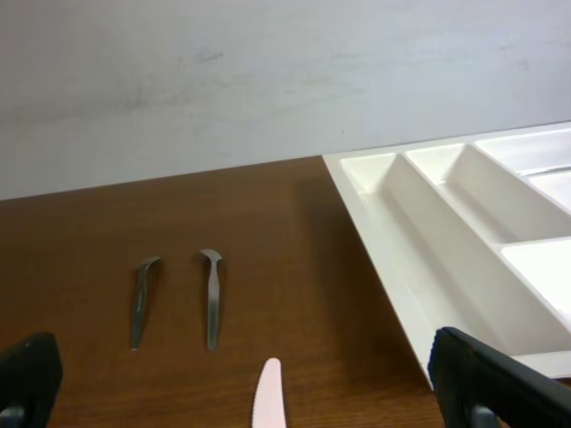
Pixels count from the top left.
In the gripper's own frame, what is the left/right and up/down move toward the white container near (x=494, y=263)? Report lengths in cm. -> 18.9 centimeters to the right, 9.4 centimeters down
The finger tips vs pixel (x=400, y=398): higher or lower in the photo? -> higher
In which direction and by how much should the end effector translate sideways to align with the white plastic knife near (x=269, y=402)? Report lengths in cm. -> 1.5 centimeters to the right
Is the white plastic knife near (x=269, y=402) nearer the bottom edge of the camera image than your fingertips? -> yes
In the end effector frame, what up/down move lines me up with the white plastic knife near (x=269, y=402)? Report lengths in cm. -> 16.2 centimeters down
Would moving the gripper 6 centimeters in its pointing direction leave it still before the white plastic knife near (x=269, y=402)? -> yes
